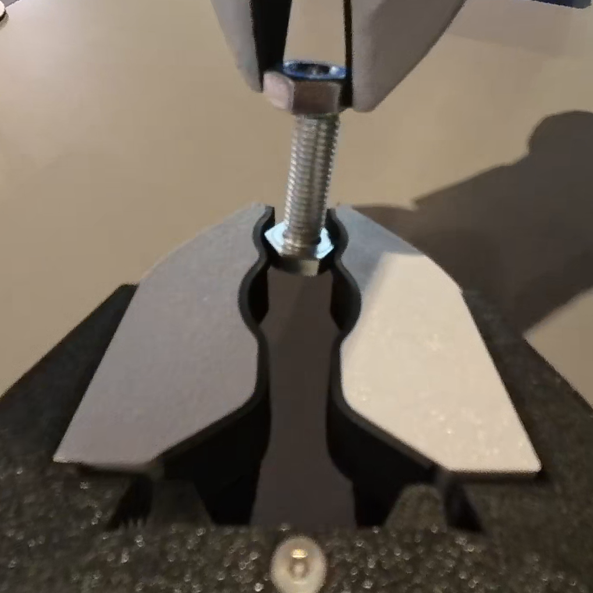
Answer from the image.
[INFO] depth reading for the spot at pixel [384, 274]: 9.8 cm
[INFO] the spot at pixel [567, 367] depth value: 21.0 cm
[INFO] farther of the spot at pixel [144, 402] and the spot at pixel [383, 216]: The spot at pixel [383, 216]
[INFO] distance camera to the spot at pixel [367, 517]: 17.9 cm
